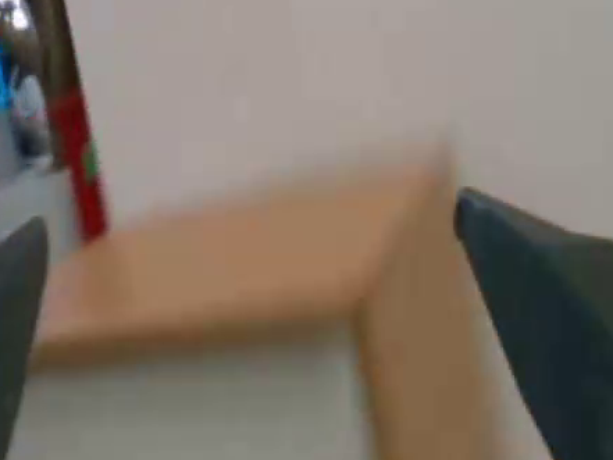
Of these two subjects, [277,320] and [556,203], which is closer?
[277,320]

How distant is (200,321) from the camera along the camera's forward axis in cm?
40.2

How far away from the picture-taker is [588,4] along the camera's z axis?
625mm

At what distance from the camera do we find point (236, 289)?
0.415m

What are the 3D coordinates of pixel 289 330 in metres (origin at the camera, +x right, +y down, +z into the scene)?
(-0.011, 0.044, 0.401)

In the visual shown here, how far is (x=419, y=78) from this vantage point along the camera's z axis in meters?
0.680

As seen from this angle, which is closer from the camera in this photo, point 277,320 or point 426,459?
point 277,320

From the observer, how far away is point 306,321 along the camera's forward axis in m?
0.391

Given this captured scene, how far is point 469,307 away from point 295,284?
34.5cm

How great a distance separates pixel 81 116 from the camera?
98.4cm

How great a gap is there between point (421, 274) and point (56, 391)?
0.917ft

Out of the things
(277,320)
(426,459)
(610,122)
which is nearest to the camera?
(277,320)

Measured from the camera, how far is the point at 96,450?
1.540 feet

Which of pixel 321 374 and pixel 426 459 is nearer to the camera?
pixel 321 374

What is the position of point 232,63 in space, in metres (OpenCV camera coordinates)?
(-0.082, -0.137, 0.736)

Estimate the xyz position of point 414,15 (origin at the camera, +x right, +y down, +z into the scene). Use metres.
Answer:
(0.103, -0.156, 0.669)

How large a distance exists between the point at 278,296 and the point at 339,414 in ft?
0.213

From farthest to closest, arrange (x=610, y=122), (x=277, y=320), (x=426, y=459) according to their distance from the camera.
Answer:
(x=610, y=122), (x=426, y=459), (x=277, y=320)

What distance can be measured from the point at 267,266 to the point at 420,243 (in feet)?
0.482

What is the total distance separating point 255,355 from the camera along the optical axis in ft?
1.348

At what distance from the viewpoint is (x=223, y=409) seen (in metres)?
0.427

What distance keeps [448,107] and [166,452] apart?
1.247 feet

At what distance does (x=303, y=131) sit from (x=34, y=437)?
1.205 feet
